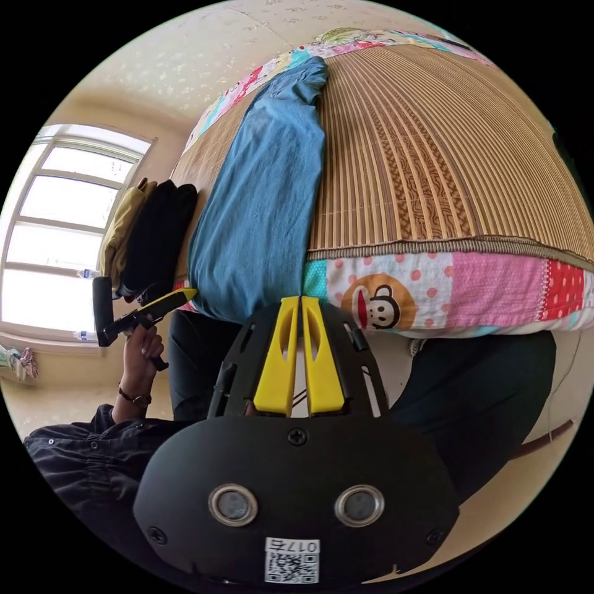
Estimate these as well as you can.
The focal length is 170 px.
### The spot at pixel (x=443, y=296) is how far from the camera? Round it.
12 centimeters

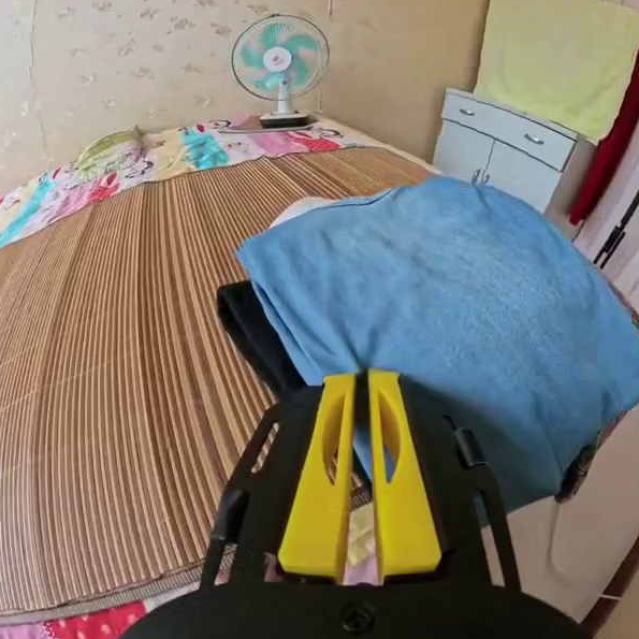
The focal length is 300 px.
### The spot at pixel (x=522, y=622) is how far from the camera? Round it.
3 centimeters

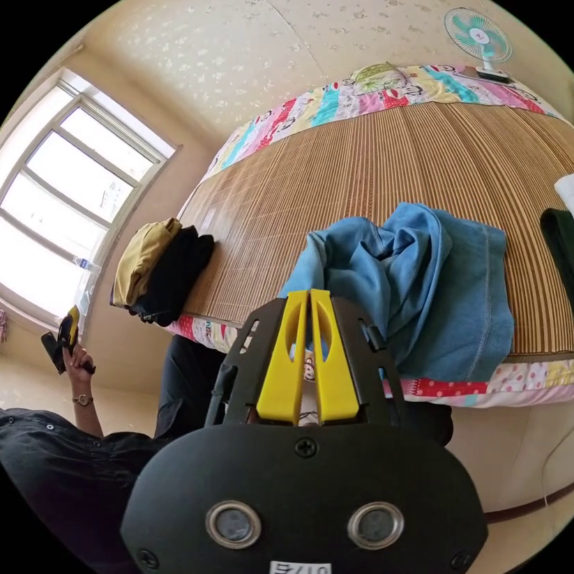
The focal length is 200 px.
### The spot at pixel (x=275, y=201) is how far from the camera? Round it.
60 centimeters

